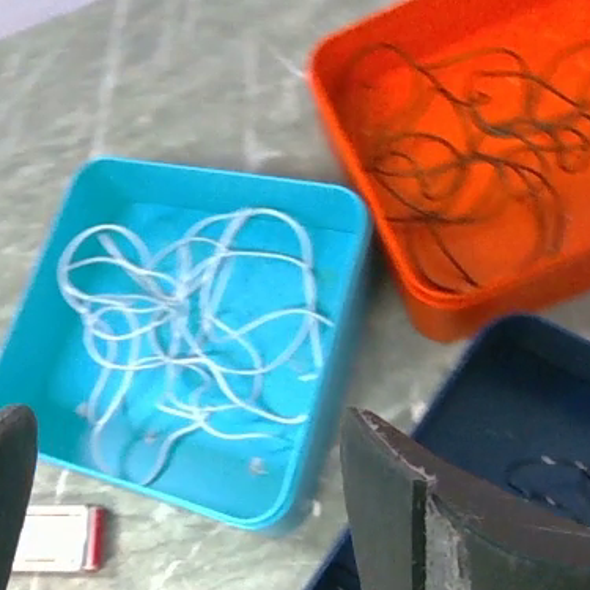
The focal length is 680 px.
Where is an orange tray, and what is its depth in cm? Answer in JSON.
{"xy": [565, 142], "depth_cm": 38.9}
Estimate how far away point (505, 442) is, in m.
0.347
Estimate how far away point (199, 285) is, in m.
0.424
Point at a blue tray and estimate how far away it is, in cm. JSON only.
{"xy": [148, 197], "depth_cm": 45.1}
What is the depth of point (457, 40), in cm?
43.0
